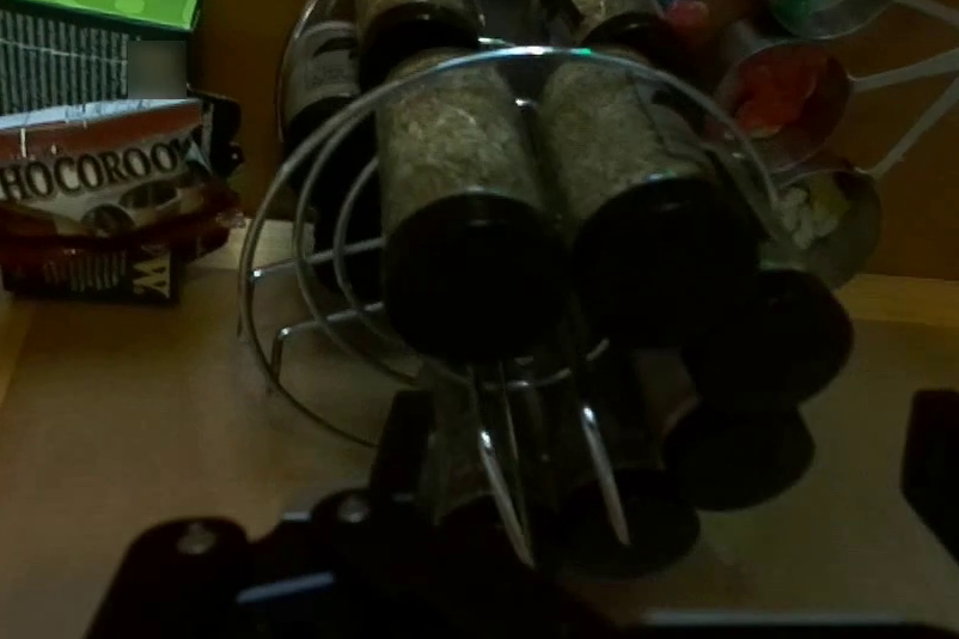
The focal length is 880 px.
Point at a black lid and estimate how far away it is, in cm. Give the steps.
Position in the image: (475, 261)
Edge pixels: (384, 277), (566, 277)
Span in the image = 566 − 384 = 182 px
Physical span ≈ 4.2 cm
Depth = focal length × physical span / span in the image = 880 × 4.2 / 182 = 20.3 cm
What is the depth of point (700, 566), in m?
0.364
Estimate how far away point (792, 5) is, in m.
0.399
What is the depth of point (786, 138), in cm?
45.3
